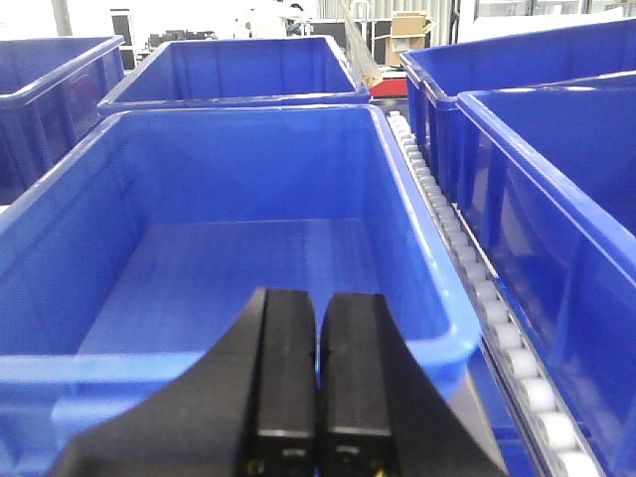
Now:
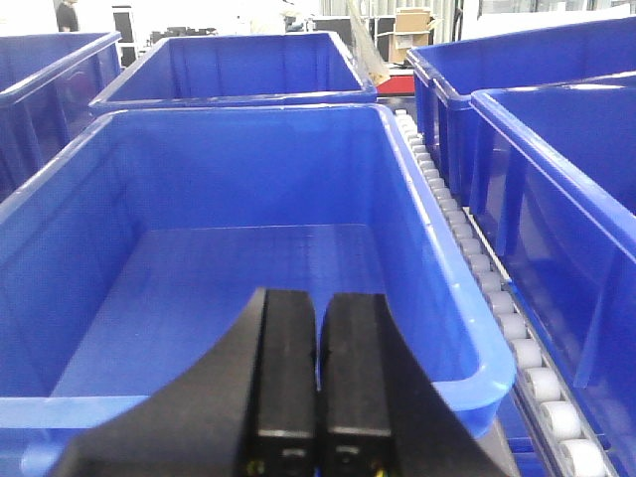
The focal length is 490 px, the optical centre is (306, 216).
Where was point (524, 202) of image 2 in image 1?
[506, 196]
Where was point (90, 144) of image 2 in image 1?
[100, 143]
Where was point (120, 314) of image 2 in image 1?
[128, 302]
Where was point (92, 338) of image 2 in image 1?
[102, 324]
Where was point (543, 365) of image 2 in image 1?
[522, 346]
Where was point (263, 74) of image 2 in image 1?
[261, 76]
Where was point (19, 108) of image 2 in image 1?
[29, 110]
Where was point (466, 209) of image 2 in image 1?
[455, 205]
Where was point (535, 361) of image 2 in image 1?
[515, 343]
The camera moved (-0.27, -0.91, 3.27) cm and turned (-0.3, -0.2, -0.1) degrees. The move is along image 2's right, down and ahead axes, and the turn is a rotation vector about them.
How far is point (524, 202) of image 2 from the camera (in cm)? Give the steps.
In image 1: (506, 196)
Lens distortion: small
With the camera's turn undone = (506, 196) rotated by (0.3, 0.2, 0.1) degrees = (508, 194)
Shift in x = 508 - 524 = -16 px
Pixels from centre = 508 - 306 = 202 px
Depth = (focal length * move right - pixels from centre * move ahead) / shift = (490 * (-0.27) - 202 * 3.27) / (-16) = (-132.3 - 660.54) / (-16) = -792.84 / (-16) = 49.6 cm
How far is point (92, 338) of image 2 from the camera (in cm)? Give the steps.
In image 1: (102, 324)
Lens distortion: small
With the camera's turn undone = (102, 324) rotated by (0.3, 0.2, 0.1) degrees = (104, 321)
Shift in y = 321 - 338 = -17 px
Pixels from centre = 321 - 216 = 105 px
Depth = (focal length * move down - pixels from centre * move ahead) / shift = (490 * (-0.91) - 105 * 3.27) / (-17) = (-445.9 - 343.35) / (-17) = -789.25 / (-17) = 46.4 cm
